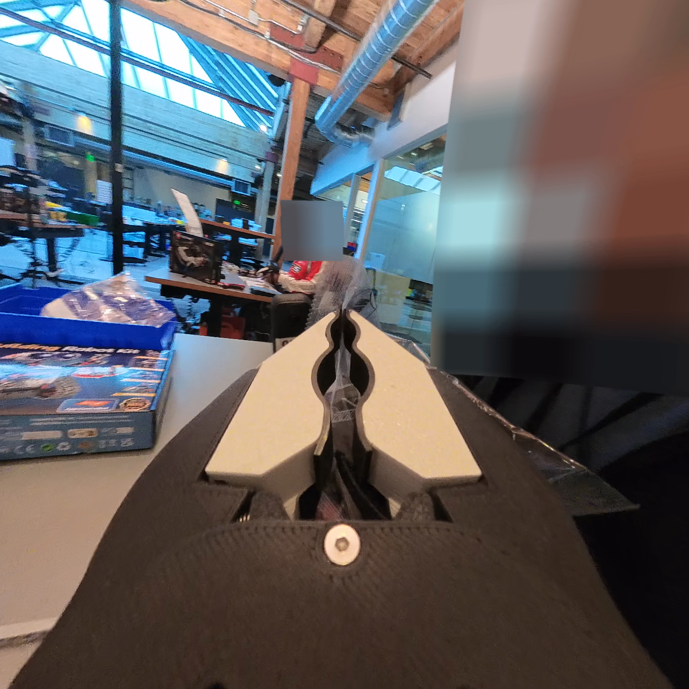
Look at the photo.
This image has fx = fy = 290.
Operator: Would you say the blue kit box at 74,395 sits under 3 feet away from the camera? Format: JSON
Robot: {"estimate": true}
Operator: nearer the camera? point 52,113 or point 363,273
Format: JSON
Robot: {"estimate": "point 363,273"}
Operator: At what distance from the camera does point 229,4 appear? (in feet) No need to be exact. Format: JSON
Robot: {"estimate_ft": 10}
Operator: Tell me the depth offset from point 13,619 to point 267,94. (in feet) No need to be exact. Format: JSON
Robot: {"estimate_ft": 15}
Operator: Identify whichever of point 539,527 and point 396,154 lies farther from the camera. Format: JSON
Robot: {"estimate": "point 396,154"}
